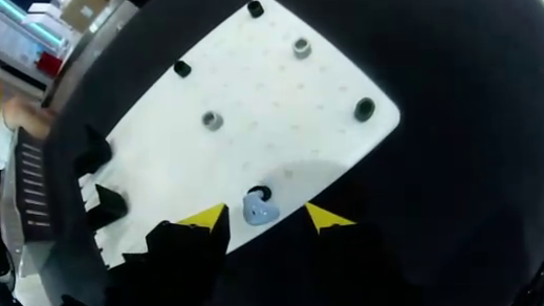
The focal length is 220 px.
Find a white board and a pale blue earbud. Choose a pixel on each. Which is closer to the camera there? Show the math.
White board: at (267, 92), depth ≈ 14.9 cm
Pale blue earbud: at (261, 213), depth ≈ 10.0 cm
Depths: 10.0 < 14.9
Closer to the camera: pale blue earbud
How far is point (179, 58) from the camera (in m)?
0.193
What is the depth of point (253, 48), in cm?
16.4
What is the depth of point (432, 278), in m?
0.090
